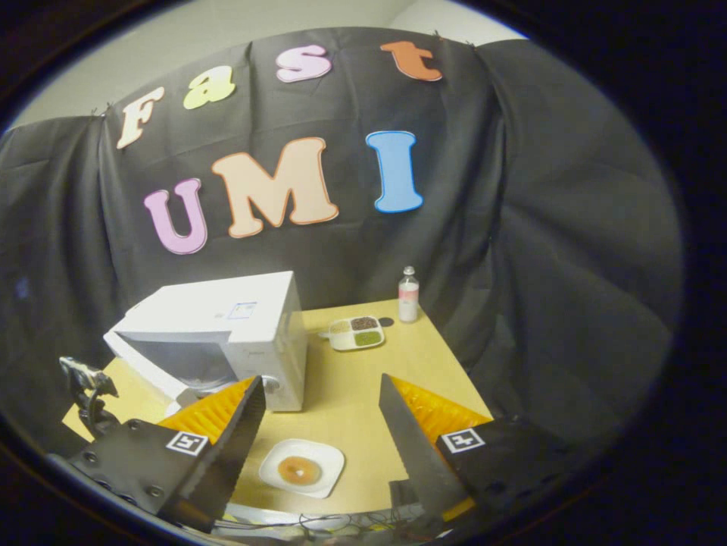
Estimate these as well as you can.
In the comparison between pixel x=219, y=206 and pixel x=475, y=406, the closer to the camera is pixel x=475, y=406.
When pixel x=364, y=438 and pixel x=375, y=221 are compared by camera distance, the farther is pixel x=375, y=221.
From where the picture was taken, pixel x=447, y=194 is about 72.1 cm away.
